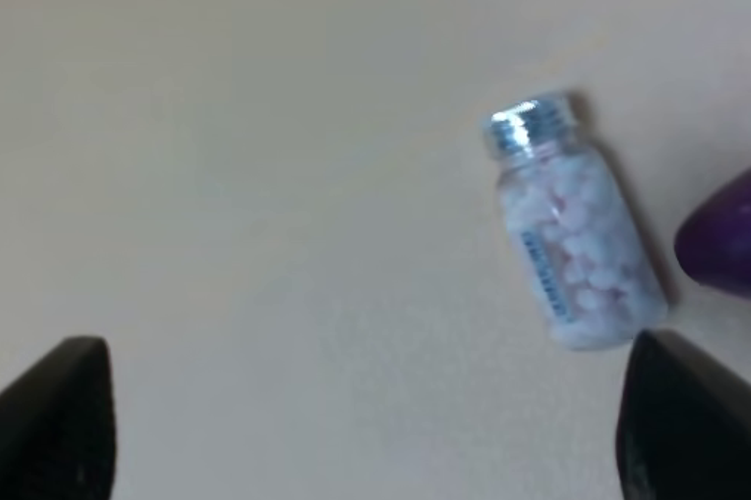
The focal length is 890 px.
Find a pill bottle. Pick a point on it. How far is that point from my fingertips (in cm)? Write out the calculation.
Where the fingertips would meet: at (358, 397), depth ≈ 12.4 cm
Pill bottle: at (565, 223), depth ≈ 29.0 cm
Ahead = object depth - fingertip depth = 29.0 - 12.4 = 16.6 cm
Right of the fingertips ≈ 7.1 cm
Down from the fingertips ≈ -1.6 cm
Distance = √(ahead² + right² + down²) = √(16.6² + 7.1² + (-1.6)²) = 18.1 cm
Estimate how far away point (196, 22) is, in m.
0.341
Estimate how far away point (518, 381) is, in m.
0.317
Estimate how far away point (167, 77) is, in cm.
34.4
